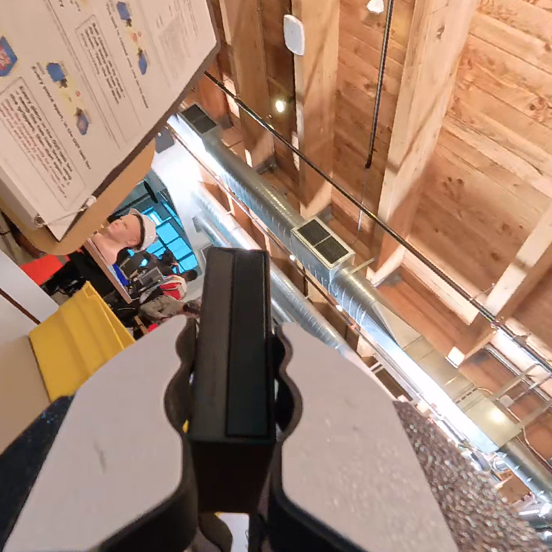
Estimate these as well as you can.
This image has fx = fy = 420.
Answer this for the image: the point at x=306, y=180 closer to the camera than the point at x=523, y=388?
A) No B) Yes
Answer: A
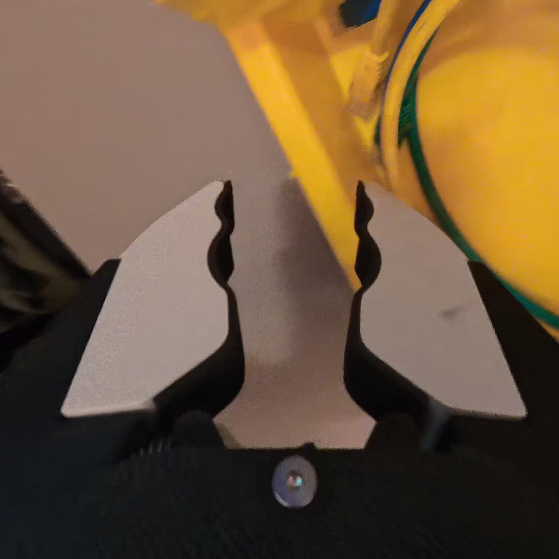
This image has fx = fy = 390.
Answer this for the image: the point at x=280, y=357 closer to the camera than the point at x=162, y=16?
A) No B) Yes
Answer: A
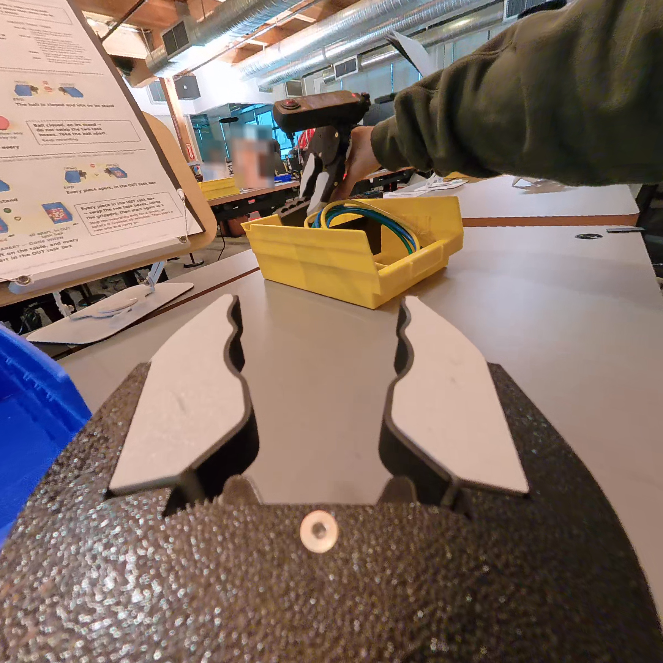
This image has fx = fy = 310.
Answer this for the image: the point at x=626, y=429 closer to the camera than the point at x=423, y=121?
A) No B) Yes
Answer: B
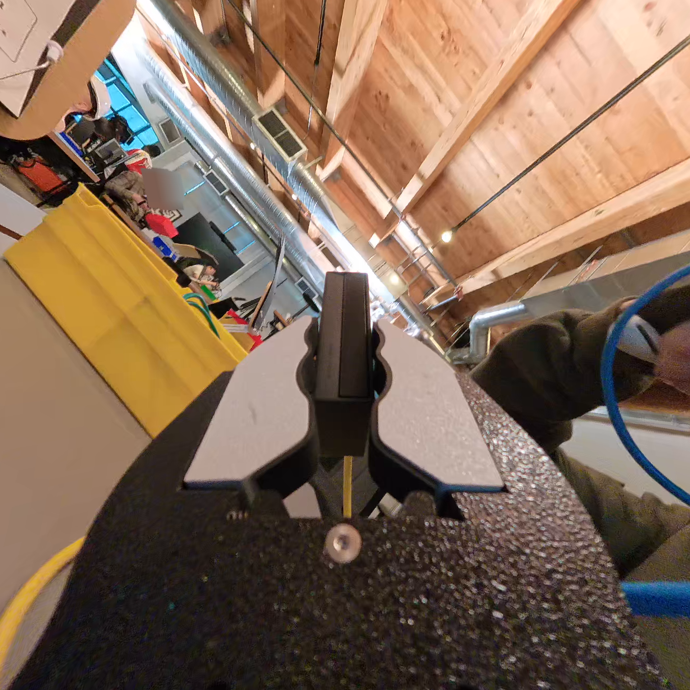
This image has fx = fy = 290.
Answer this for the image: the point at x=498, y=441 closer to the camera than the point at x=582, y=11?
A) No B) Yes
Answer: B
